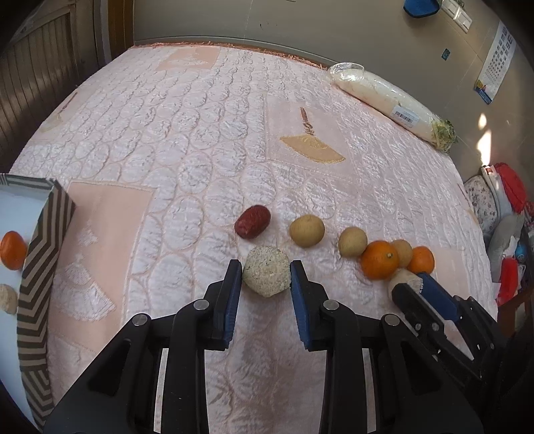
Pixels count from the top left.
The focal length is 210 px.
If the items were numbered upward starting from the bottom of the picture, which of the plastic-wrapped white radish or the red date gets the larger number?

the plastic-wrapped white radish

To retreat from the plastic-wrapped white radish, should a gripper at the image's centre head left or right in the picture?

left

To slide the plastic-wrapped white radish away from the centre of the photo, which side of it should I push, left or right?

left

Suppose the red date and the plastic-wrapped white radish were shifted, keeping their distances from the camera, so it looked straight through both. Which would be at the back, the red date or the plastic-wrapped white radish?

the plastic-wrapped white radish

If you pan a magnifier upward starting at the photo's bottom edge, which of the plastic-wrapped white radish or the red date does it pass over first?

the red date

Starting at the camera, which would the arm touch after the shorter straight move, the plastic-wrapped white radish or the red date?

the red date

